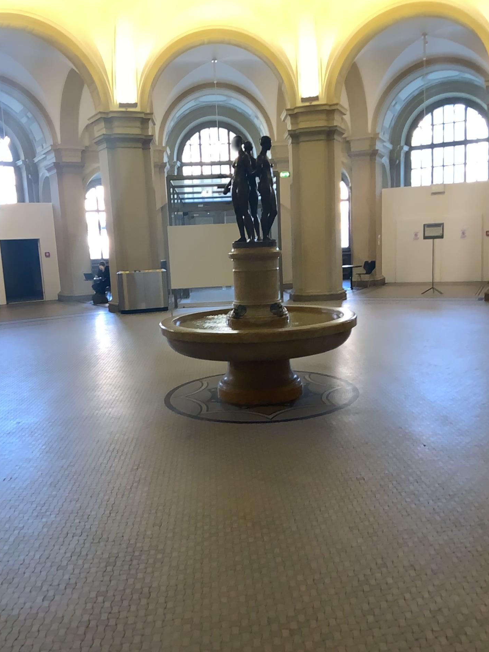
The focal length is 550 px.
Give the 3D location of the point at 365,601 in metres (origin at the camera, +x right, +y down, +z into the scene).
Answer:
(0.51, 1.16, 2.32)

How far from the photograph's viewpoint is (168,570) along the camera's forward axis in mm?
2603

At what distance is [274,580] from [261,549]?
26cm

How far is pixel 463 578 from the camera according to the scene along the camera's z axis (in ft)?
8.05

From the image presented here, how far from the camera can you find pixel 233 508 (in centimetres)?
318

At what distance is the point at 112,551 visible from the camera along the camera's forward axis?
9.12 feet

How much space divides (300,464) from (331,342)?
1433 millimetres

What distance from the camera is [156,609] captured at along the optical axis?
7.66 feet

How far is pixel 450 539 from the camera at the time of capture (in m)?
2.77

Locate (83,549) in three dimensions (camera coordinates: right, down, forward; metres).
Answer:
(-0.82, 1.15, 2.82)

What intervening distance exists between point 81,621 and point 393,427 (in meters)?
2.84

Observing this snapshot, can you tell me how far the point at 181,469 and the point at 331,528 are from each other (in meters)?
1.23

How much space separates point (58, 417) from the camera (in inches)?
194

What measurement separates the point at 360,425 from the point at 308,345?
808mm

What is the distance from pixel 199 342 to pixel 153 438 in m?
0.97

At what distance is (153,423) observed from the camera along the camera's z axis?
4718 mm

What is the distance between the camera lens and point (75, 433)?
14.9ft

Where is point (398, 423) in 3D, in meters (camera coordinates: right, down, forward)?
(1.26, 0.79, 4.49)
